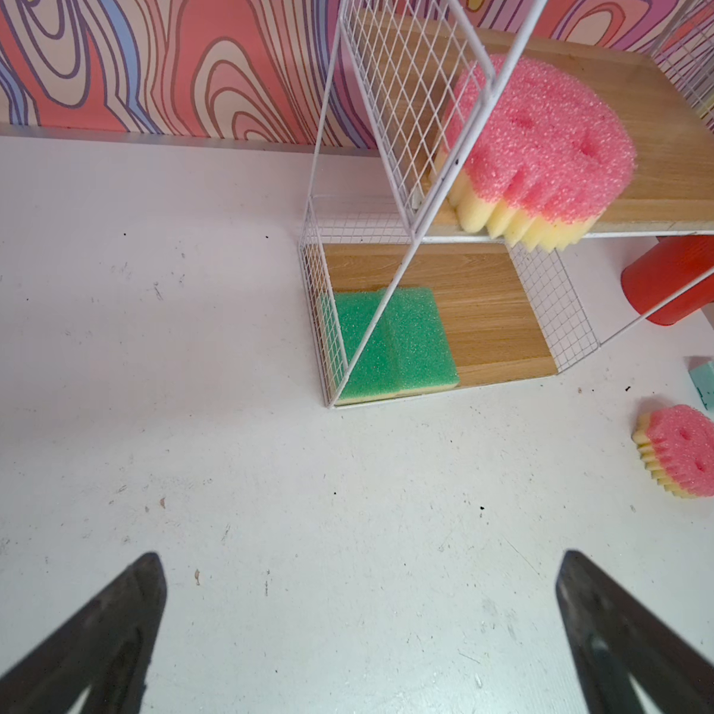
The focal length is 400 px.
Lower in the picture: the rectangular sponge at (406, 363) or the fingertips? the fingertips
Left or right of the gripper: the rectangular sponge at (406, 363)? right
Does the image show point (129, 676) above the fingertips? no
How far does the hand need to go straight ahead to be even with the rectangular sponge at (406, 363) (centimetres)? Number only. 30.6
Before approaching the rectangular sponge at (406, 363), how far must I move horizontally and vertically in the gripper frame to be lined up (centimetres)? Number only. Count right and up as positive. (5.0, -11.2)
